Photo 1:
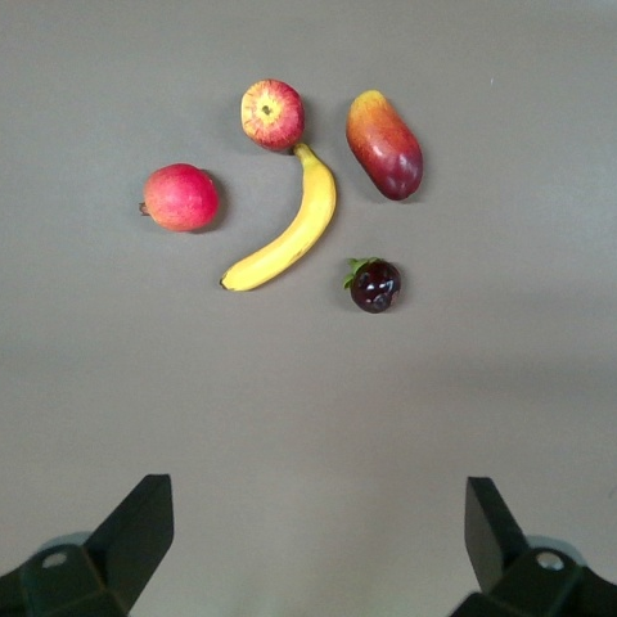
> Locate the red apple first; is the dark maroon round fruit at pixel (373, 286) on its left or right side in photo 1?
right
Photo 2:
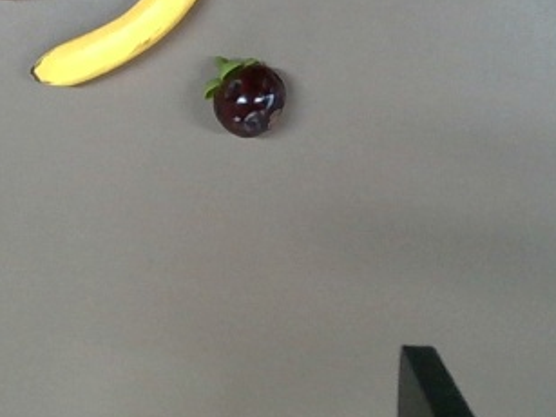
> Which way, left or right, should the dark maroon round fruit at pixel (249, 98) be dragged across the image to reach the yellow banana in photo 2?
left
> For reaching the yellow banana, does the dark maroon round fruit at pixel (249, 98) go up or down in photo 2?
up
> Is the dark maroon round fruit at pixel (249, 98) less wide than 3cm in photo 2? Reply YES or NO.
NO
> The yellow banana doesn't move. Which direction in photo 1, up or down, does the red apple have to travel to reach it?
down
